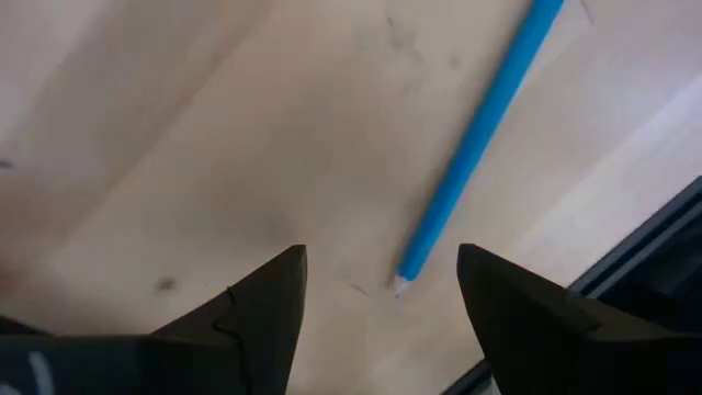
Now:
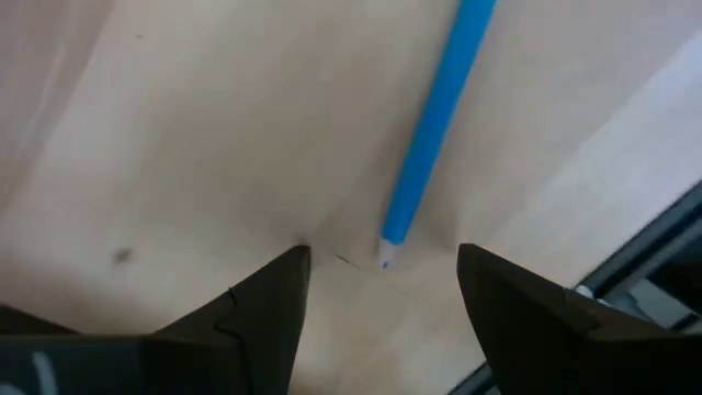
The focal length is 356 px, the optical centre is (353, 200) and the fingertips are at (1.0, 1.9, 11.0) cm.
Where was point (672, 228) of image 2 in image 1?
[635, 247]
